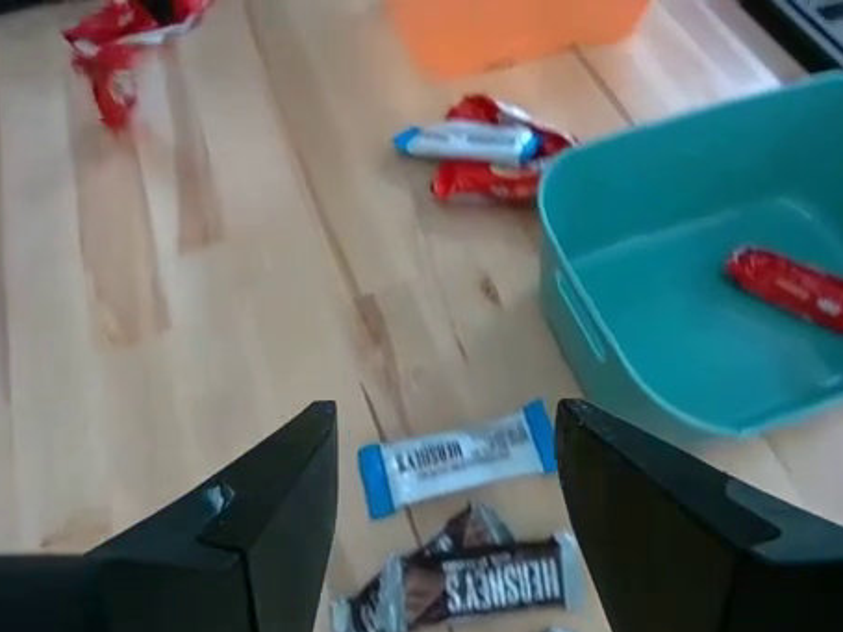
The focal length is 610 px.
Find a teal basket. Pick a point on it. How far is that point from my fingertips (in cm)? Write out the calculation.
Where the fingertips would meet: pixel (465, 431), depth ≈ 10.9 cm
Teal basket: pixel (823, 173), depth ≈ 33.1 cm
Forward = object depth − fingertip depth = 33.1 − 10.9 = 22.2 cm
Right of the fingertips ≈ 22.0 cm
Down from the fingertips ≈ -10.4 cm
Straight-line distance = √(forward² + right² + down²) = √(22.2² + 22.0² + (-10.4)²) = 32.9 cm
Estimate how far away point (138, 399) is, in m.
0.31
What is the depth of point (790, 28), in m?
0.41
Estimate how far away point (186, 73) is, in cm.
42.7
